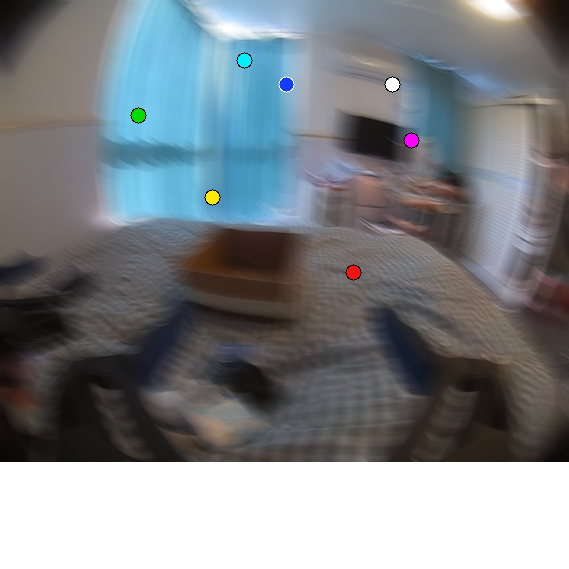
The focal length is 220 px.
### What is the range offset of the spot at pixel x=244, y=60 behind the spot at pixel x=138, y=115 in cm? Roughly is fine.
91 cm

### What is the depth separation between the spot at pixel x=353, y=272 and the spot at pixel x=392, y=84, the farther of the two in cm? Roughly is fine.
131 cm

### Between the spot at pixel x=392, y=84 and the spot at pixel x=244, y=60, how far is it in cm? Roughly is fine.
174 cm

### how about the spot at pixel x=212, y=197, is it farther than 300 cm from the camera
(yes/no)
no

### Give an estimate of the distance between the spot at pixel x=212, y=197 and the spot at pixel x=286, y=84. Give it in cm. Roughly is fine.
157 cm

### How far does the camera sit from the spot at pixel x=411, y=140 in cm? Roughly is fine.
207 cm

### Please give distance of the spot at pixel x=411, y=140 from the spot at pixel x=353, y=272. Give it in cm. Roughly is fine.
236 cm

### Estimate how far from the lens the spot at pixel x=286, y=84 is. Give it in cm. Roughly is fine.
203 cm

